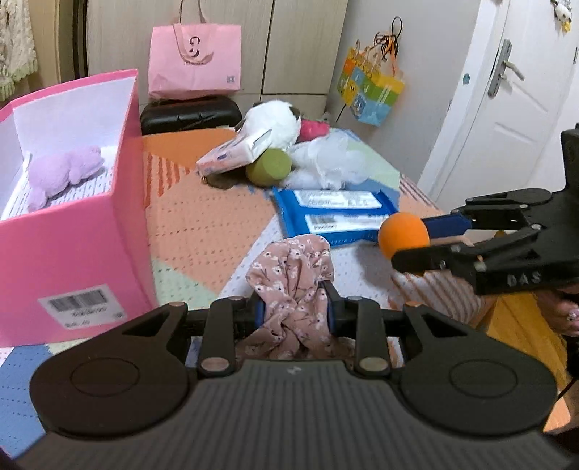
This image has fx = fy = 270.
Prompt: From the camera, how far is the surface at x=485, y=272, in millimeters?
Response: 119 mm

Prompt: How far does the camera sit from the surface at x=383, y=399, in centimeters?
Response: 4.6 cm

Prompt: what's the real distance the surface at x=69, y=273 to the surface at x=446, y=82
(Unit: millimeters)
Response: 898 mm

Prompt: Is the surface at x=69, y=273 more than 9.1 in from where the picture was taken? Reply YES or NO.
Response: NO

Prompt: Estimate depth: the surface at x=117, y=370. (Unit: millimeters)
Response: 48 mm

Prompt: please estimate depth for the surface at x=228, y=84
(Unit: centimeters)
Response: 80.9 cm

